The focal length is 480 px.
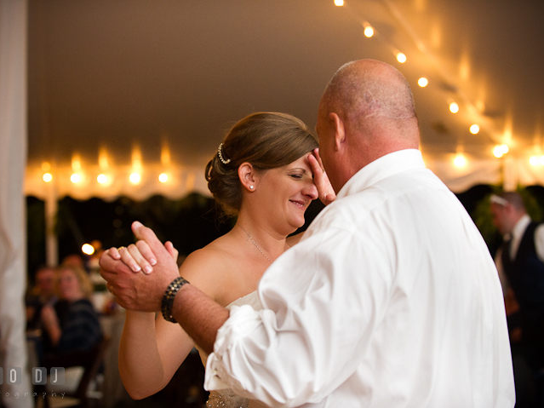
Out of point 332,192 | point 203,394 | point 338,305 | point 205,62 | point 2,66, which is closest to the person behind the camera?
point 338,305

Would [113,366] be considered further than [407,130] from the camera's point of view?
Yes

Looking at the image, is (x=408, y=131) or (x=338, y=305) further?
(x=408, y=131)

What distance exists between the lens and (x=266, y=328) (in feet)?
2.98

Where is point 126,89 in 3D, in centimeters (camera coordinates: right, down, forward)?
(-142, -111, 470)

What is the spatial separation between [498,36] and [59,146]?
5.00 m

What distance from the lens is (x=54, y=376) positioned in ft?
13.7

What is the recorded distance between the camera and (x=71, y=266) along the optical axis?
5190 millimetres

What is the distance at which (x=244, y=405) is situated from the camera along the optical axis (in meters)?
1.63

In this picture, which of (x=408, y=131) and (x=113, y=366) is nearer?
(x=408, y=131)

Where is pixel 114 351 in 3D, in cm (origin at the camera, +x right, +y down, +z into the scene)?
(-184, 173, 563)

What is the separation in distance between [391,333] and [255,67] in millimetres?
3545

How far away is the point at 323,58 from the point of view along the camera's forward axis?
4.06 meters

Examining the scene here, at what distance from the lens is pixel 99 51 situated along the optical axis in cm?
410

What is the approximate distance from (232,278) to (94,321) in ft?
11.7

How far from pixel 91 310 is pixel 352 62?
4264mm

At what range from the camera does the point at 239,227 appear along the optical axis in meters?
1.81

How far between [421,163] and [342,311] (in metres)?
0.42

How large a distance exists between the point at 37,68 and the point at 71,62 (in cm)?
35

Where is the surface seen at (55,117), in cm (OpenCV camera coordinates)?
(-239, -95, 532)

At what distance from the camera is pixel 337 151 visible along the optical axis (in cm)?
112

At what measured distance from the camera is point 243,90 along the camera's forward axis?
444cm

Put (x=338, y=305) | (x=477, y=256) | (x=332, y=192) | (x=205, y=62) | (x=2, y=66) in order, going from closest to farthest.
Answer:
(x=338, y=305)
(x=477, y=256)
(x=332, y=192)
(x=2, y=66)
(x=205, y=62)
